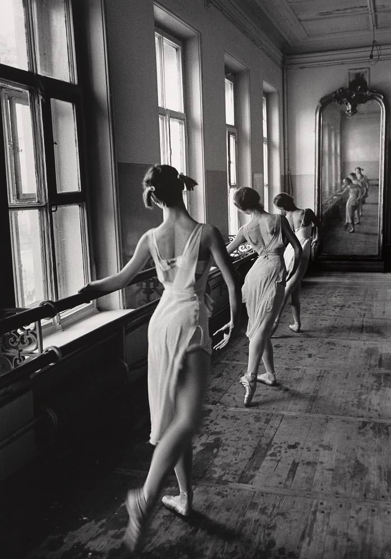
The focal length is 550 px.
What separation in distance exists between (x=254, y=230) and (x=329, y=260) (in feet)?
21.0

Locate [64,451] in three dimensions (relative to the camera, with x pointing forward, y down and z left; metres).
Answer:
(3.23, 1.00, 0.76)

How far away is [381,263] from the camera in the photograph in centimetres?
980

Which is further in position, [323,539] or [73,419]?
[73,419]

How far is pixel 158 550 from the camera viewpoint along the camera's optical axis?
2.36m

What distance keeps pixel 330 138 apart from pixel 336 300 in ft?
11.9

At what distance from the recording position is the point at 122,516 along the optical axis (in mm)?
2623

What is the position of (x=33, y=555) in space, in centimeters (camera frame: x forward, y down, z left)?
(234, 116, 68)

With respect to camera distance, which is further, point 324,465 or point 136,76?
point 136,76

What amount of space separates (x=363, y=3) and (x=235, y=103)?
2168 millimetres

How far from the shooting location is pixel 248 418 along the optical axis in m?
3.75

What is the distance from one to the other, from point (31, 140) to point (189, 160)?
2851 mm

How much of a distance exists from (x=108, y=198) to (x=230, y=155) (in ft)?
12.6

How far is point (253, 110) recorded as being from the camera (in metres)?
7.81

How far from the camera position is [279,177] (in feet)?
32.7

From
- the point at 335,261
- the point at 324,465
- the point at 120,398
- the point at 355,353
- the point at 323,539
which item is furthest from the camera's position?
the point at 335,261

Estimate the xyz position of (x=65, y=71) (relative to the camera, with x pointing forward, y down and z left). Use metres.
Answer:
(3.62, -1.36, 0.85)

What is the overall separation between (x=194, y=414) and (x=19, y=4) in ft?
8.32

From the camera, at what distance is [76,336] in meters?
3.38

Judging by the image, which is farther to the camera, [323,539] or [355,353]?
[355,353]

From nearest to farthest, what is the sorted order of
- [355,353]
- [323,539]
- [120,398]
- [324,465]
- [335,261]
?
[323,539] → [324,465] → [120,398] → [355,353] → [335,261]

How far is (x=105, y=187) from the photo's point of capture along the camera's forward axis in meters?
3.89

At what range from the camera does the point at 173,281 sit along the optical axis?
92.1 inches
